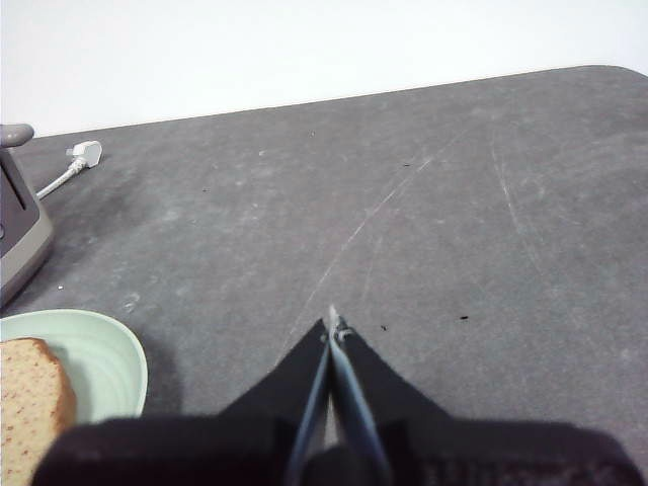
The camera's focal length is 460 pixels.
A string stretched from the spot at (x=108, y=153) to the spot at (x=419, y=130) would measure 43.4 centimetres.
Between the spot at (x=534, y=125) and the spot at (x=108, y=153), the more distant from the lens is the spot at (x=108, y=153).
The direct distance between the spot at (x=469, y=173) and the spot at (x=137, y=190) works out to 37.0 centimetres.
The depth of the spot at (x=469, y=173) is 46.5 centimetres.
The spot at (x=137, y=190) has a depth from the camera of 52.9 centimetres.
